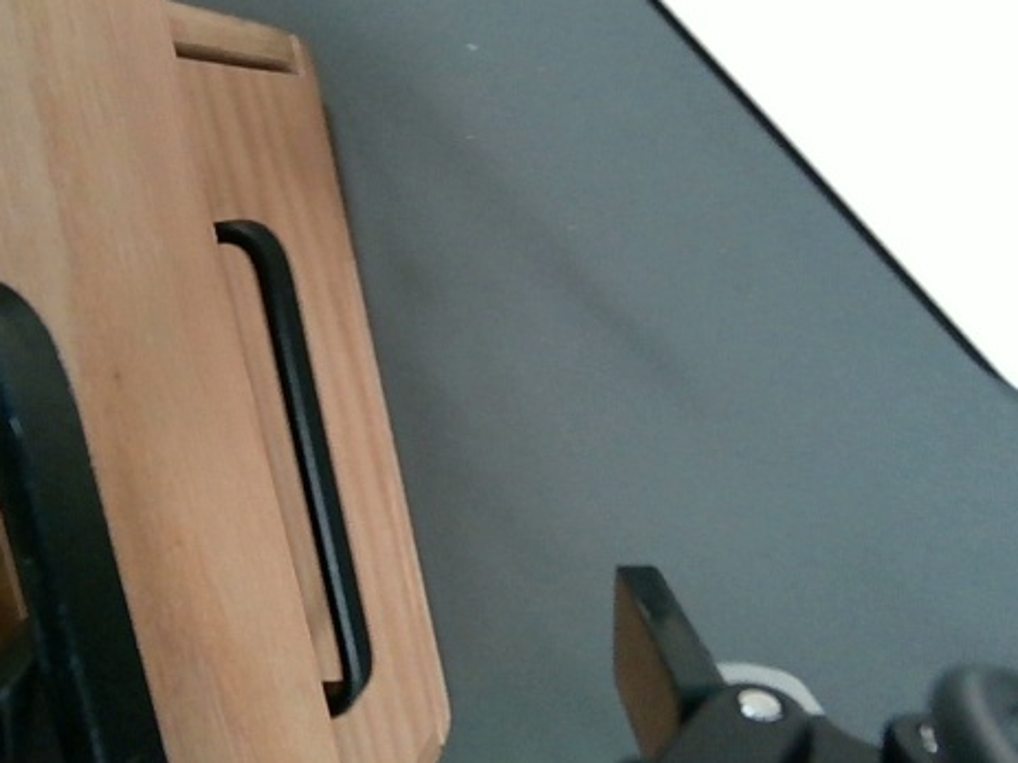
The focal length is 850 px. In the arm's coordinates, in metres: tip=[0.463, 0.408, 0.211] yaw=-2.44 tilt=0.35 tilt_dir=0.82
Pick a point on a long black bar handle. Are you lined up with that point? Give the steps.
Long black bar handle: at (27, 445)
Going straight down, the gripper lands at: (571, 325)
Error right in the picture ≈ -0.023 m
Error up in the picture ≈ 0.041 m (as if seen from straight overhead; perspective puts the point's pixel below the landing spot)
Picture right, in the arm's axes = (cos(yaw), sin(yaw)) = (cos(-2.44), sin(-2.44)) = (-0.764, -0.645)
Picture up, in the arm's axes = (-sin(yaw), cos(yaw)) = (0.645, -0.764)
Move = error right · picture right + error up · picture up = -0.023 · (-0.764, -0.645) + 0.041 · (0.645, -0.764) = (0.044, -0.016) m
Target = tip + move = (0.463, 0.408) + (0.044, -0.016) = (0.507, 0.392) m
Distance to move = √(0.044² + (-0.016)²) = 0.047 m
Lined up (within 0.02 m)? 0.047 ≥ 0.02, so no
